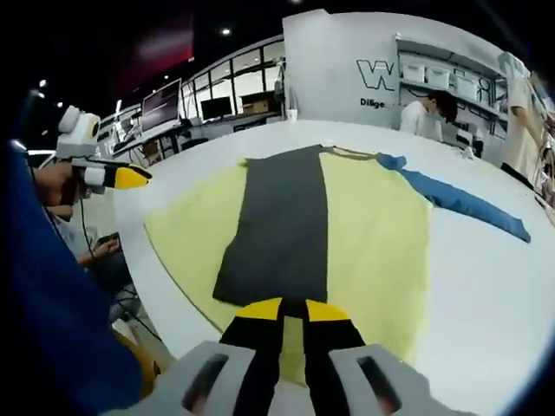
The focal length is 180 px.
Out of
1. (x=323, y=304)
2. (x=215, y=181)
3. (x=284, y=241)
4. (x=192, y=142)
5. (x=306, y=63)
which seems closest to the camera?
(x=323, y=304)

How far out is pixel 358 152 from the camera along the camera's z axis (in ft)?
1.368

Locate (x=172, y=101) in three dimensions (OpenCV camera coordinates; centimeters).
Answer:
(-57.0, -57.0, 63.3)

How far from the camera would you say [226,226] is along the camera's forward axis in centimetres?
21.2

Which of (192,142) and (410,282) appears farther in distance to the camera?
(192,142)

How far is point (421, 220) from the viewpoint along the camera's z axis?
0.624 ft

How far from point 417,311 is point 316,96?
9.764 feet

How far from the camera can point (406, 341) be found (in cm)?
8.7

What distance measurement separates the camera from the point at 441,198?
0.741 ft

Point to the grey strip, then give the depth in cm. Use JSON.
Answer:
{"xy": [283, 225], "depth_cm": 20.1}

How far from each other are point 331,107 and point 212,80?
3828mm

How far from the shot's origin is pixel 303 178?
0.985 feet

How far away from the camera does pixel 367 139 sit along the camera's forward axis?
57.7 centimetres

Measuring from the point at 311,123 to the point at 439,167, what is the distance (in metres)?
0.761

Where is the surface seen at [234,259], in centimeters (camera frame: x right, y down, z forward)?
(-5.1, 4.0, 16.6)

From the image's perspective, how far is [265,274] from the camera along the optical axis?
14.9 cm

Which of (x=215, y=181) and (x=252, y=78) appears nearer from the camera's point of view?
(x=215, y=181)

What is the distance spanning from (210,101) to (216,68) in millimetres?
2550
